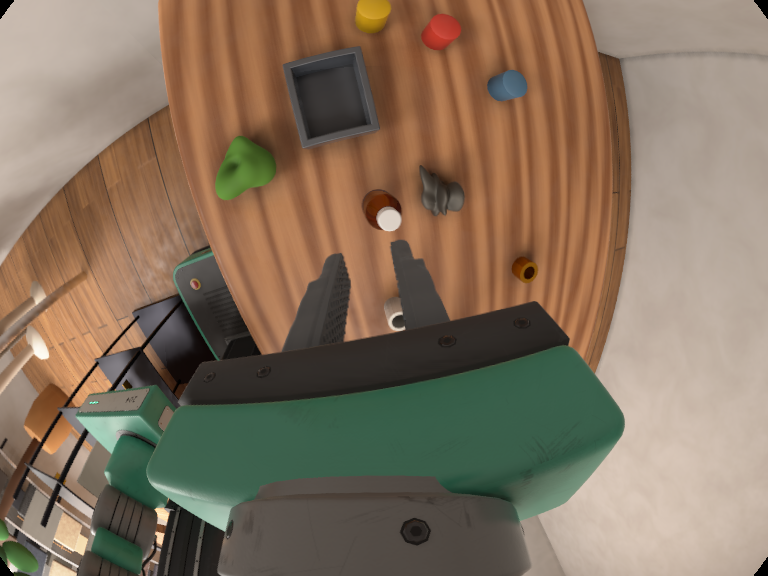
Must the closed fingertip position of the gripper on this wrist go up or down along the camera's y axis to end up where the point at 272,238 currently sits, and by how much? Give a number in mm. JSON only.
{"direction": "up", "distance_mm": 59}

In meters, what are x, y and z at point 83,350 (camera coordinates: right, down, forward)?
(-2.246, 0.467, 1.206)

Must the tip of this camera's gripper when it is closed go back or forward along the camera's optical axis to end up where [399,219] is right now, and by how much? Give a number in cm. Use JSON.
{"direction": "forward", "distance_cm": 12.3}

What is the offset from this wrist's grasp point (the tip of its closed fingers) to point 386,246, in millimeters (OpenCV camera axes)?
(13, -48, 251)

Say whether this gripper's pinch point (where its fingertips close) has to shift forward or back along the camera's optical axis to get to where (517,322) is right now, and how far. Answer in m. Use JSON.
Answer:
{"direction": "back", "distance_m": 0.117}

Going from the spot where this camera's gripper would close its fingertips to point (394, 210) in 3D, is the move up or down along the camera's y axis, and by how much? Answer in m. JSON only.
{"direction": "up", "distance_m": 0.069}

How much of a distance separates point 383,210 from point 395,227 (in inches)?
0.92

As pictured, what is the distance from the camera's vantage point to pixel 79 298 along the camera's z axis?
41.57 inches

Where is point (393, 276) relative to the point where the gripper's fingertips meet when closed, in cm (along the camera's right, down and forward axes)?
(2.5, -0.3, 27.5)

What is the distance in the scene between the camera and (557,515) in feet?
9.020

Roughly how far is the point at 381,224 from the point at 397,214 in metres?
0.021

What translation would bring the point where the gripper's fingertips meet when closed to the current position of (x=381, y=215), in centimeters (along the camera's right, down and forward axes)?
(0.6, -6.4, 11.9)

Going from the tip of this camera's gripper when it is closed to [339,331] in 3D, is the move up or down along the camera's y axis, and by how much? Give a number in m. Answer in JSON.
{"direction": "down", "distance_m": 0.037}

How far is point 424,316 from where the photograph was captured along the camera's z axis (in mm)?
98

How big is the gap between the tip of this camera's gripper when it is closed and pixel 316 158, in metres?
0.258

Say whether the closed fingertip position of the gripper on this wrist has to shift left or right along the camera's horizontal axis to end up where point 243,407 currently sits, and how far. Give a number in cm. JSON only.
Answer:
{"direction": "left", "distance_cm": 2.5}

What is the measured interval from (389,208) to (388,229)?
2.4 centimetres

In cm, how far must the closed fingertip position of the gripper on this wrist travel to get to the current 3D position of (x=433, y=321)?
9.8

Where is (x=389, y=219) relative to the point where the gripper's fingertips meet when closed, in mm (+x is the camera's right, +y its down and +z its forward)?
(15, -60, 122)

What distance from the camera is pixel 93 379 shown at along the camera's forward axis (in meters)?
1.323
